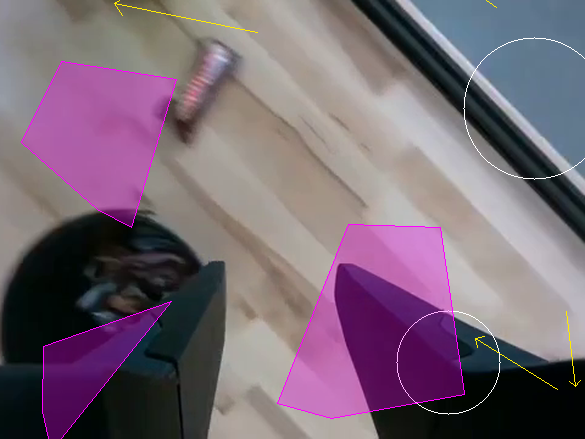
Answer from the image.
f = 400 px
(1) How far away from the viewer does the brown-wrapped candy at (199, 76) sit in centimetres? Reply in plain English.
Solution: The brown-wrapped candy at (199, 76) has a depth from the camera of 34.6cm.
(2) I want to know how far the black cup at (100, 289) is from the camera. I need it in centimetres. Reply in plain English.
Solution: Measured from the camera, the black cup at (100, 289) is 32.9cm away.
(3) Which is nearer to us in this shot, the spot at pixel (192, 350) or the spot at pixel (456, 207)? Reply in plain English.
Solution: Of the two, the spot at pixel (192, 350) and the spot at pixel (456, 207), the one nearest the camera is the spot at pixel (192, 350).
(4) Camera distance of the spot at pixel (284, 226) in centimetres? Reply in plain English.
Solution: Relative to the camera, the spot at pixel (284, 226) sits at a depth of 37.4cm.
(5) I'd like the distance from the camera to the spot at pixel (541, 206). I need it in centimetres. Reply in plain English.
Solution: The scene depth at the spot at pixel (541, 206) is 40.0cm.
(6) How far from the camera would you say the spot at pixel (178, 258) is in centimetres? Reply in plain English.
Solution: The estimated depth of the spot at pixel (178, 258) from the camera is 33.2cm.
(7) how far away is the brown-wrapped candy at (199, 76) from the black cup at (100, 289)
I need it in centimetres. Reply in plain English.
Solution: Between the black cup at (100, 289) and the brown-wrapped candy at (199, 76), the distance is 20.7cm.
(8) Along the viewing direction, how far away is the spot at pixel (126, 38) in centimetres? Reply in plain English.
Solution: The estimated depth of the spot at pixel (126, 38) from the camera is 36.3cm.
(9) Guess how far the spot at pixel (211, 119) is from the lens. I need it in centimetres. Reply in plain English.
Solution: The spot at pixel (211, 119) lies at roughly 36.9cm from the camera.
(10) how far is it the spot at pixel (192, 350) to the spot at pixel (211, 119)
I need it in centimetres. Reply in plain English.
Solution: Straight-line distance, the spot at pixel (192, 350) to the spot at pixel (211, 119): 33.1cm.
